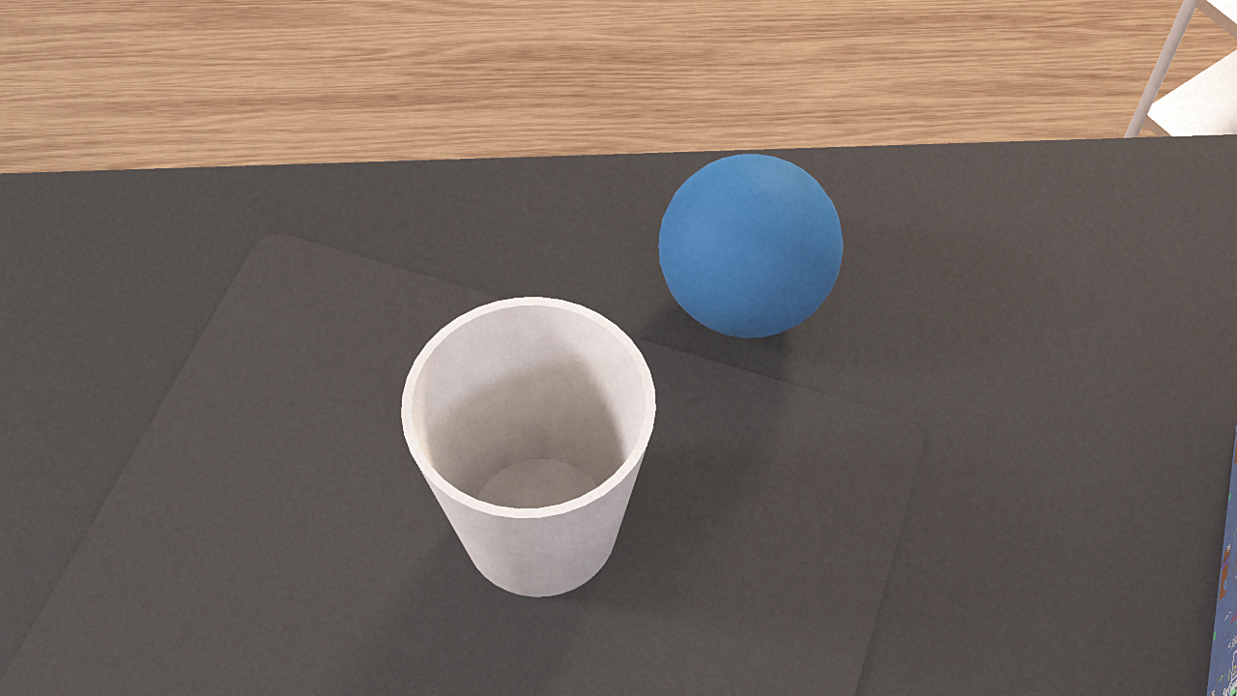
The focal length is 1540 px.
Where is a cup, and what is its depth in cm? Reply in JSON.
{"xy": [531, 437], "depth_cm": 53.5}
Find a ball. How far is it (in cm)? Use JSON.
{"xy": [750, 246], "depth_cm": 52.7}
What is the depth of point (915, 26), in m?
1.774
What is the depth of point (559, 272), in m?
0.595
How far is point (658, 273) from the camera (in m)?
0.595
